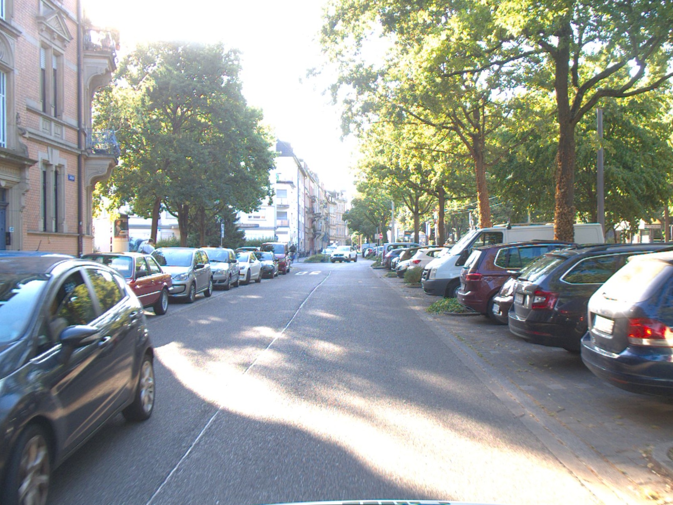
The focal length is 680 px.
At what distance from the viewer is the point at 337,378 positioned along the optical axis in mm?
8058

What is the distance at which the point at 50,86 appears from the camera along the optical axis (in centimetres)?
2271

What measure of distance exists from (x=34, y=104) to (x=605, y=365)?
65.9 feet

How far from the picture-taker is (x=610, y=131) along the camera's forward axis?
101 ft

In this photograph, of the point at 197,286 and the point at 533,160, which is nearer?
the point at 197,286

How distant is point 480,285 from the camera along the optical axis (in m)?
13.4

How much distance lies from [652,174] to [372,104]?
13.8 m

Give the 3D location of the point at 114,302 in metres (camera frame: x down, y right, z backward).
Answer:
(0.41, -1.93, -5.98)

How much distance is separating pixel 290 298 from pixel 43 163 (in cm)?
911

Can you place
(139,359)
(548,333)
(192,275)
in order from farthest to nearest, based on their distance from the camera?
(192,275), (548,333), (139,359)

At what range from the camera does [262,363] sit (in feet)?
29.2

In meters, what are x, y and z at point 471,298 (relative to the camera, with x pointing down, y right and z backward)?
(0.87, 2.72, -13.56)

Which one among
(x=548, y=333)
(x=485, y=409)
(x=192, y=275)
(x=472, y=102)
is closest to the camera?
(x=485, y=409)

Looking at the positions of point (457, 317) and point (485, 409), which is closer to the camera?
point (485, 409)

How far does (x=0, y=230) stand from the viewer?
1947cm

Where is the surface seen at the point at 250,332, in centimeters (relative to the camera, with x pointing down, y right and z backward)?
(139, -157, -1250)

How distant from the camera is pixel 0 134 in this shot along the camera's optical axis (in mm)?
19480

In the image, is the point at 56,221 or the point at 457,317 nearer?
the point at 457,317

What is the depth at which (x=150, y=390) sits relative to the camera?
20.5 feet

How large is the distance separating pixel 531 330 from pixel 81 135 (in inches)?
812

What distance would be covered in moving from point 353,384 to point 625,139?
93.0 ft

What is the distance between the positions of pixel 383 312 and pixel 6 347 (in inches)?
502

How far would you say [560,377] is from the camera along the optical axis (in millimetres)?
8014
